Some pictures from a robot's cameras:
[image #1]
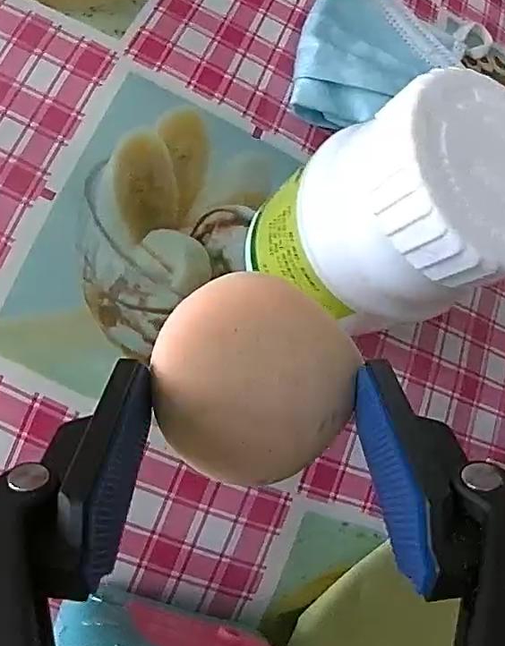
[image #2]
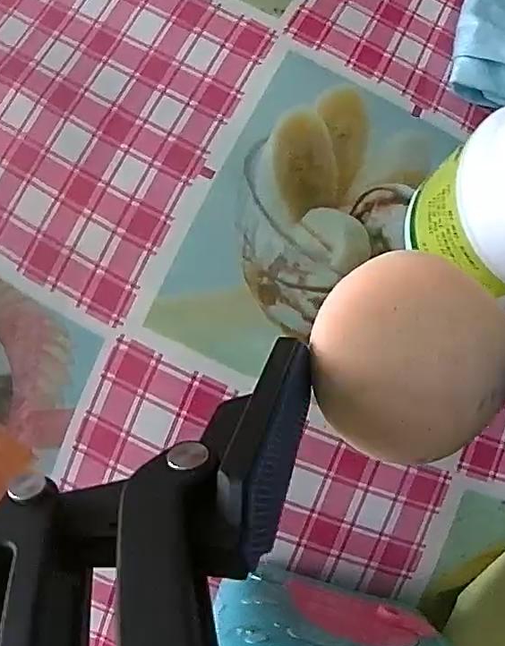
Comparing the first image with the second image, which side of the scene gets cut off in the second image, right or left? Right
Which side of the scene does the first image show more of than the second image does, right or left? Right
